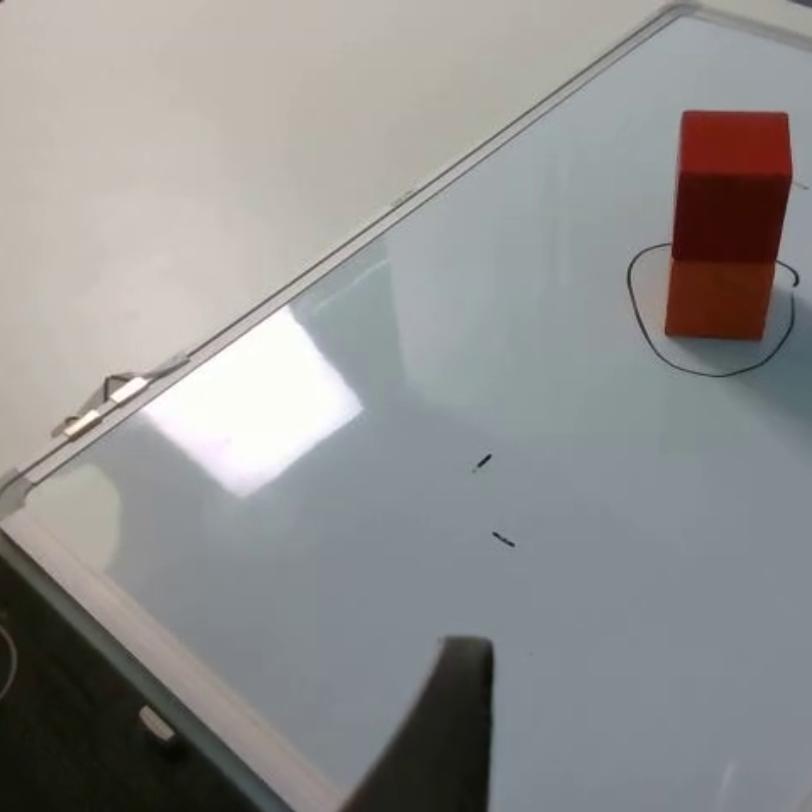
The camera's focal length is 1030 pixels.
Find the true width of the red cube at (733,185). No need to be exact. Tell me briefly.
For the red cube at (733,185), the width is 48 mm.

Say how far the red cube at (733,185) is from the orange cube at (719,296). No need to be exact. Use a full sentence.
A straight line from the red cube at (733,185) to the orange cube at (719,296) would be 64 mm long.

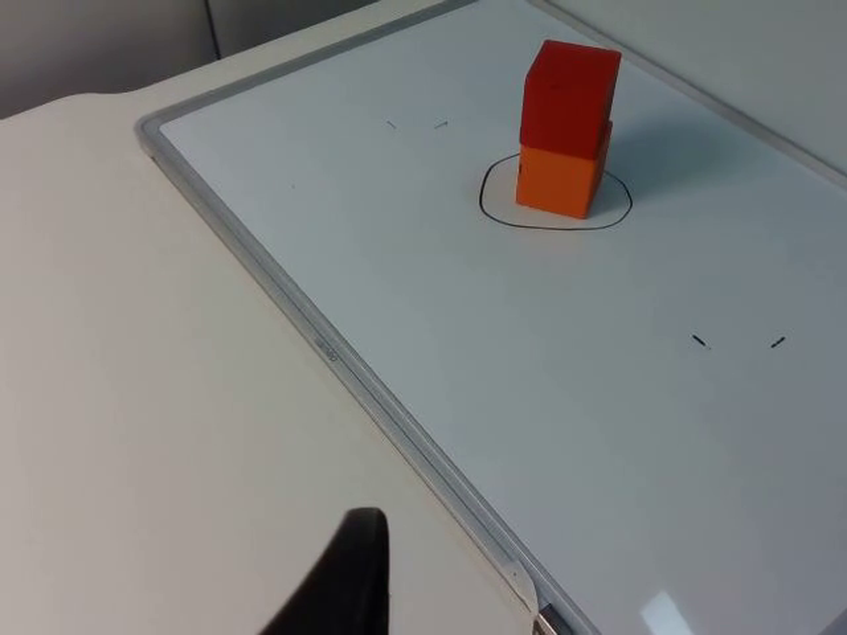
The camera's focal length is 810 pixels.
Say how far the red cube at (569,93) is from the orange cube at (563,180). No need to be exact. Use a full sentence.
A straight line from the red cube at (569,93) to the orange cube at (563,180) would be 64 mm long.

